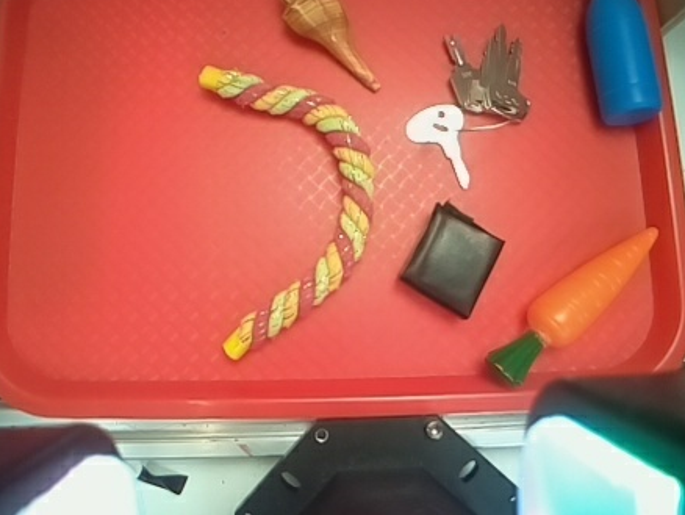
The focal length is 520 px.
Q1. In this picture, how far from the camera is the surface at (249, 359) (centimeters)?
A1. 27.9

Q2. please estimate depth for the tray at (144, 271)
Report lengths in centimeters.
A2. 28.4

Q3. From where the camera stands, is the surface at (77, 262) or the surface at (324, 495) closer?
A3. surface at (324, 495)

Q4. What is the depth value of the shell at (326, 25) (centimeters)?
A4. 29.0

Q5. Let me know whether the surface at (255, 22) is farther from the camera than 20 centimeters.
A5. Yes.

